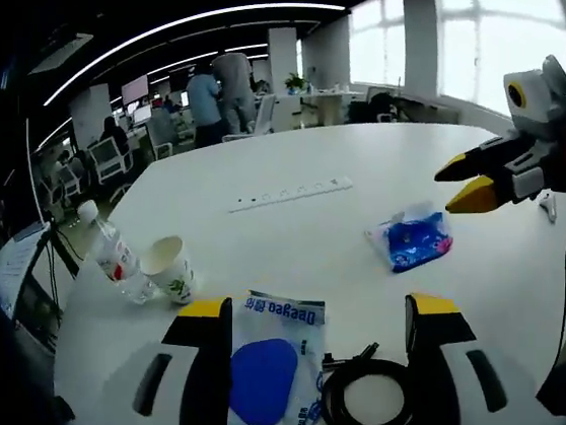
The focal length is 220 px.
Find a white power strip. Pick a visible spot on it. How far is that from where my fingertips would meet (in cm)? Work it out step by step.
Where the fingertips would meet: pixel (307, 291), depth: about 12.4 cm
White power strip: pixel (269, 197), depth: about 48.2 cm
Ahead = object depth - fingertip depth = 48.2 - 12.4 = 35.8 cm
Right of the fingertips: about -9.5 cm
Down from the fingertips: about -7.5 cm
Distance = sqrt(ahead^2 + right^2 + down^2) = sqrt(35.8^2 + (-9.5)^2 + (-7.5)^2) = 37.8 cm
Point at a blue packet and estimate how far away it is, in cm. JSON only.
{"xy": [416, 236], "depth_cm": 32.7}
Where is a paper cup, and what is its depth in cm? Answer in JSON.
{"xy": [177, 287], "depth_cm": 22.7}
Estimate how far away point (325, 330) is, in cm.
22.7
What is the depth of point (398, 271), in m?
0.291
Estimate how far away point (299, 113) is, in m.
4.844
